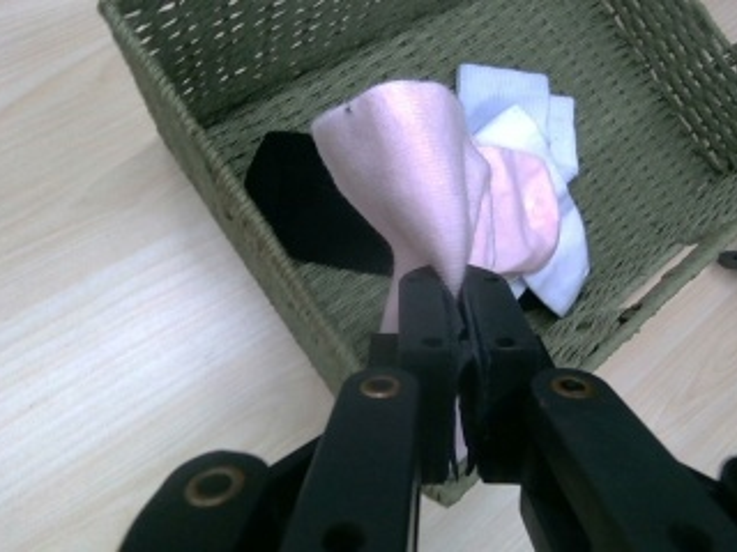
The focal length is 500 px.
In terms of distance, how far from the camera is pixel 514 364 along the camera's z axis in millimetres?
77

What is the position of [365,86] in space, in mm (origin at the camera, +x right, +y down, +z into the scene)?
(-2, -136, 357)

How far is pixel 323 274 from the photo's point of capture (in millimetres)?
326

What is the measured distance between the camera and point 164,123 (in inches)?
10.35

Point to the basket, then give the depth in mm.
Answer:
(261, 70), 325 mm

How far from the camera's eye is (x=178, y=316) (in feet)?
1.01

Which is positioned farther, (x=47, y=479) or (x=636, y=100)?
(x=636, y=100)

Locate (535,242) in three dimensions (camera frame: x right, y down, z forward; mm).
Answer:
(109, -22, 320)

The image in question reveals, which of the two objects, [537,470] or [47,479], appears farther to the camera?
[47,479]

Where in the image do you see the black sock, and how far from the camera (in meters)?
(309,208), 0.319 meters

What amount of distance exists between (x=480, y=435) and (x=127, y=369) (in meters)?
0.27

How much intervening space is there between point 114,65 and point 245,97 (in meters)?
0.08

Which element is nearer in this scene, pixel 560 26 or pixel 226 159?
pixel 226 159

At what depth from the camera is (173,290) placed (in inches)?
12.21

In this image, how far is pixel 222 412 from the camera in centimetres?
30.4

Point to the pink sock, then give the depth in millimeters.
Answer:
(408, 187), 101 millimeters

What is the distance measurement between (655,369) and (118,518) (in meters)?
0.38

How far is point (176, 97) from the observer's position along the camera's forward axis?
0.21m

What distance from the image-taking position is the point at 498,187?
30.2 centimetres

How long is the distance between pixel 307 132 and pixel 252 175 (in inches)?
2.24
